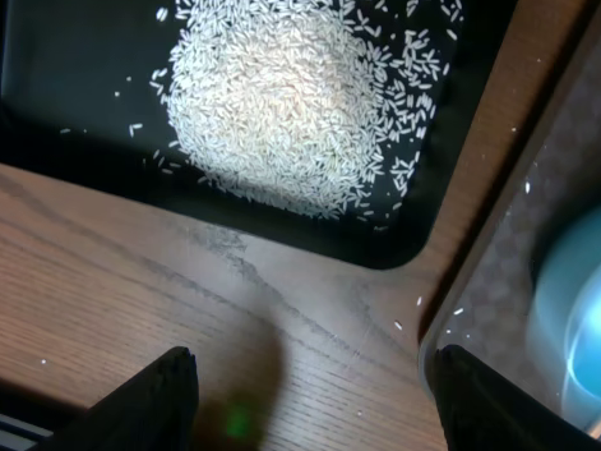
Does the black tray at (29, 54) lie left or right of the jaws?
Left, I think.

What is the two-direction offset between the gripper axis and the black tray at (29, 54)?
It's 16.3 centimeters to the left and 5.5 centimeters up.

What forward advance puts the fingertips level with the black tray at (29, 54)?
That'd be 18.5 centimeters.

